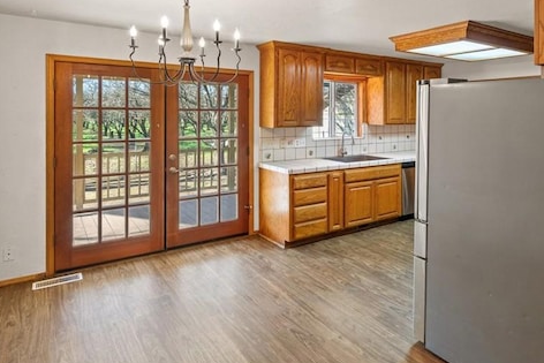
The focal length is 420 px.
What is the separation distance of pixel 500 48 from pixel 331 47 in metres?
1.77

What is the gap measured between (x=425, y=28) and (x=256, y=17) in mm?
1573

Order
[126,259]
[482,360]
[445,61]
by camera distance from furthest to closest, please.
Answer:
[445,61] → [126,259] → [482,360]

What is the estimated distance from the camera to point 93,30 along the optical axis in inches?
148

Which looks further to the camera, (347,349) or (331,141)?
(331,141)

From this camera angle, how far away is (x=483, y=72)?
575cm

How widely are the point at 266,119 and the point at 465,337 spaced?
312 centimetres

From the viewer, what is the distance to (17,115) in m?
3.49

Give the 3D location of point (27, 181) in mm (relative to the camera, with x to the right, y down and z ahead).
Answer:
(-2049, 0, 3570)

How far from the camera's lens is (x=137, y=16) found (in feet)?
11.2

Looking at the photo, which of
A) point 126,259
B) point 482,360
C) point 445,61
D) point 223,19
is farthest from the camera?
point 445,61

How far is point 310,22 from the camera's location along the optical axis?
3595 millimetres

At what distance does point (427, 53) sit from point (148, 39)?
9.49ft

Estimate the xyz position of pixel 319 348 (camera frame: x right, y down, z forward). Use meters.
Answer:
(0.29, 1.00, 2.49)

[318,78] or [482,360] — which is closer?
[482,360]

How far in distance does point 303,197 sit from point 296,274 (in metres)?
1.01

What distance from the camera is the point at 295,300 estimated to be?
3.17m

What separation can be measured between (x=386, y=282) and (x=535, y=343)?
164cm

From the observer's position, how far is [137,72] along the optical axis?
3976 mm

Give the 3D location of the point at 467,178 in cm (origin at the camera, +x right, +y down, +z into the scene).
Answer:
(103, -2, 215)

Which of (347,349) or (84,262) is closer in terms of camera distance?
(347,349)

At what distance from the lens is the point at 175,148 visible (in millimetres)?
4266

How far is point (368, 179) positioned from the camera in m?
5.00
